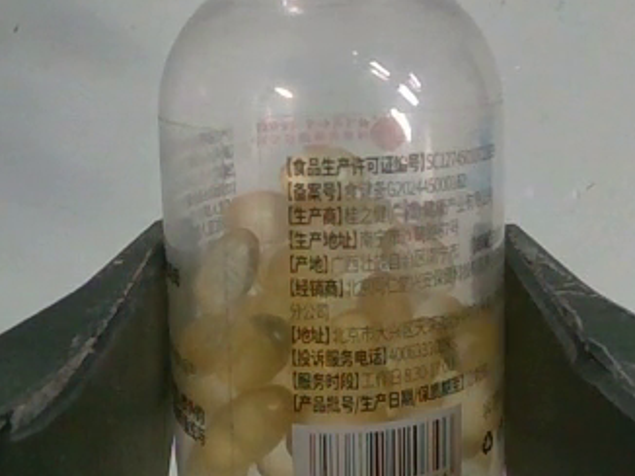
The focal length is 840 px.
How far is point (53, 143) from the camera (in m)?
0.280
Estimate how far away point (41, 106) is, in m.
0.282
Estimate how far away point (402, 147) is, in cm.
10.7
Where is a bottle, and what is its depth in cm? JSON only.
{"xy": [330, 82], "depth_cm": 10.8}
